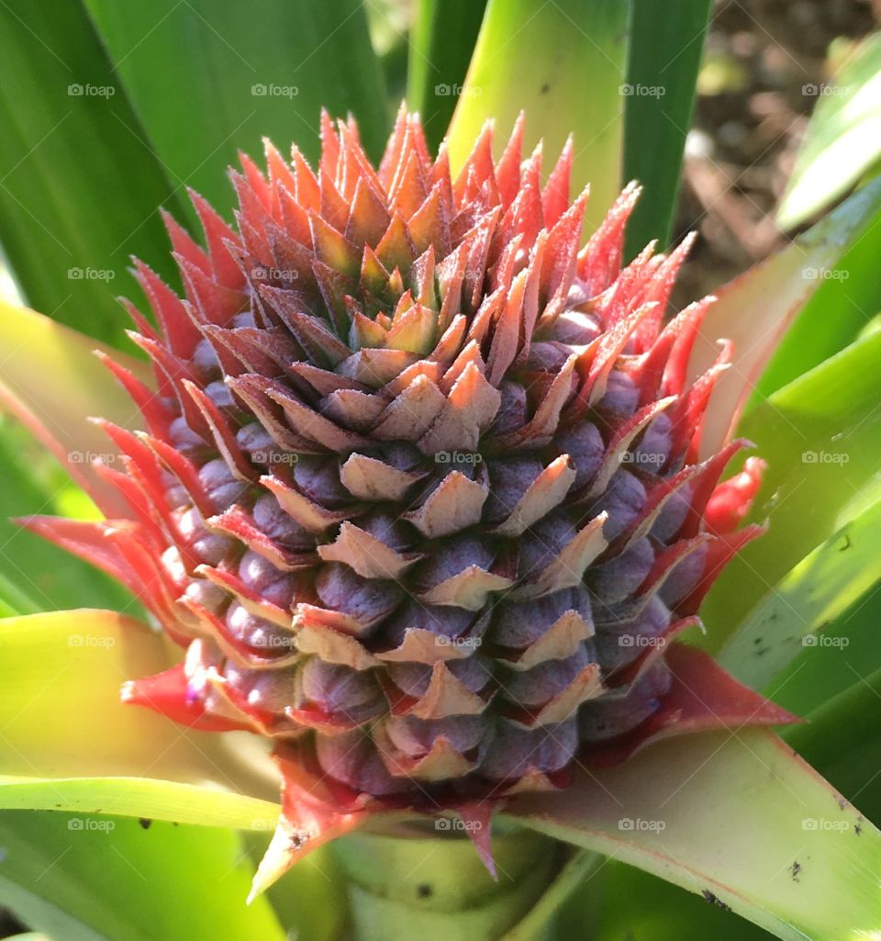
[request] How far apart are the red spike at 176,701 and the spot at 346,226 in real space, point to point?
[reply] about 6.0 cm
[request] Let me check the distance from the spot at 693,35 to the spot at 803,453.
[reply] about 7.6 cm
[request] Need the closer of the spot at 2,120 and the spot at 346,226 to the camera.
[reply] the spot at 346,226
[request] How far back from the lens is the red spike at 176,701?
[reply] about 18.3 cm
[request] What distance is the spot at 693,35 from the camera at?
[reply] about 24.0 cm
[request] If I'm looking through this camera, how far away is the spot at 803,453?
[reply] about 20.2 cm
